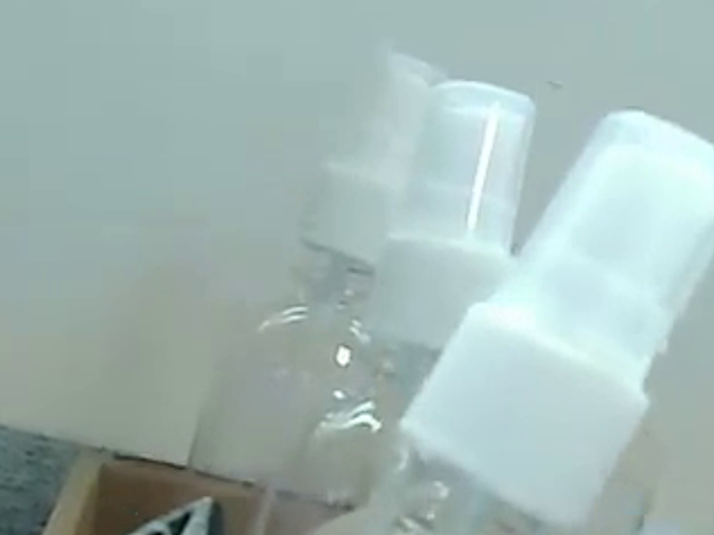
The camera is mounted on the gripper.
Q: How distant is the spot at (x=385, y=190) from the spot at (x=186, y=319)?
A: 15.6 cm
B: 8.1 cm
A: A: 15.6 cm
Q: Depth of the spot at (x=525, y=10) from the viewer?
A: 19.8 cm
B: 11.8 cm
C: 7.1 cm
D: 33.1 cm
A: D: 33.1 cm
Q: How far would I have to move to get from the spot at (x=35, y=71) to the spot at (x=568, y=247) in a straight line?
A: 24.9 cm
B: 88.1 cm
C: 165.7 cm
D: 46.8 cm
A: A: 24.9 cm
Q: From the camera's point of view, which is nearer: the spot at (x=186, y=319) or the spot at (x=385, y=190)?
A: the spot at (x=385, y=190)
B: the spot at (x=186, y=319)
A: A: the spot at (x=385, y=190)
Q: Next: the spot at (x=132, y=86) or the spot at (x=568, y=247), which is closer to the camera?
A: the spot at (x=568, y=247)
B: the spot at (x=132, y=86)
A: A: the spot at (x=568, y=247)
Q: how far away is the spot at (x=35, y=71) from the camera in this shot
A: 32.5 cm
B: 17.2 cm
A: A: 32.5 cm
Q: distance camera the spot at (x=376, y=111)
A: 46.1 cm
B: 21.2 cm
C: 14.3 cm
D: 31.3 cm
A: B: 21.2 cm
